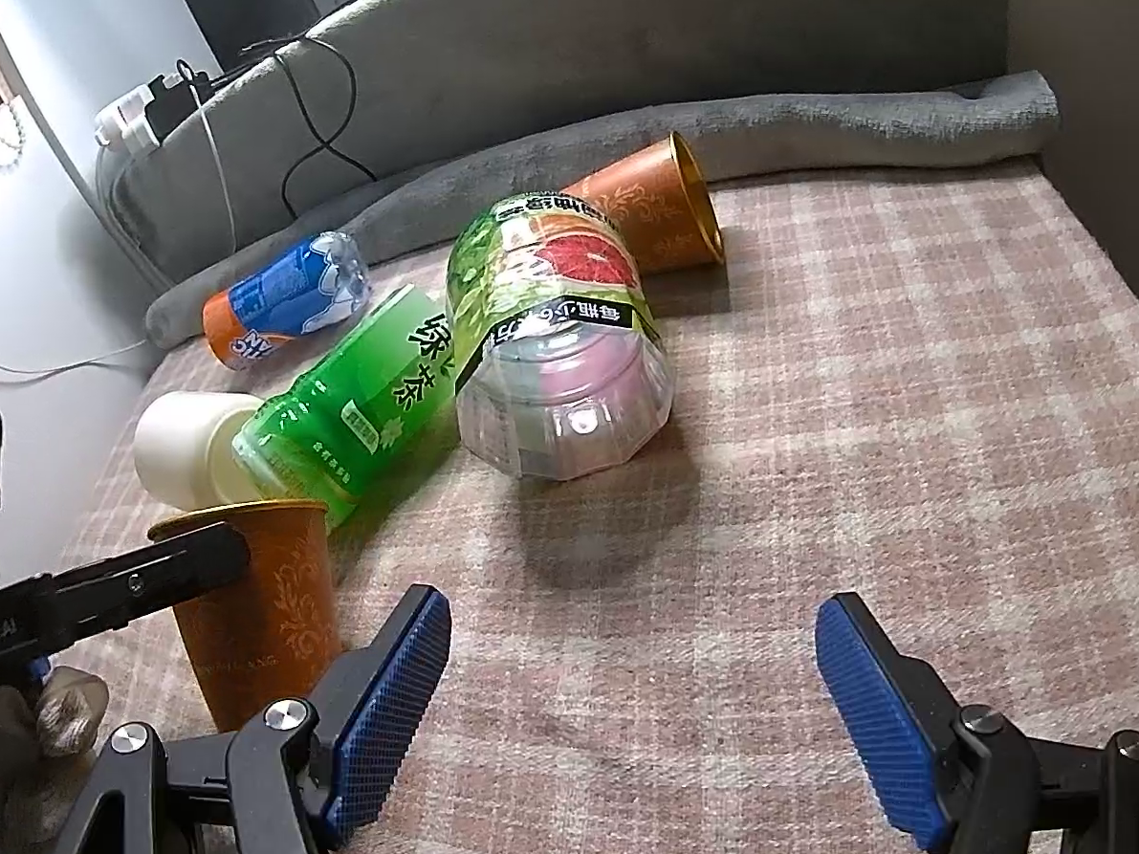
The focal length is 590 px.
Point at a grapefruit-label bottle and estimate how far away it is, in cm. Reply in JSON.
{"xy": [558, 347], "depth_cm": 18.5}
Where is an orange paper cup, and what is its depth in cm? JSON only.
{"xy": [261, 615], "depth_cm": 15.6}
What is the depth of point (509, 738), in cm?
17.8
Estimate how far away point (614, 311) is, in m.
0.192
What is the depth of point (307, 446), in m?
0.225
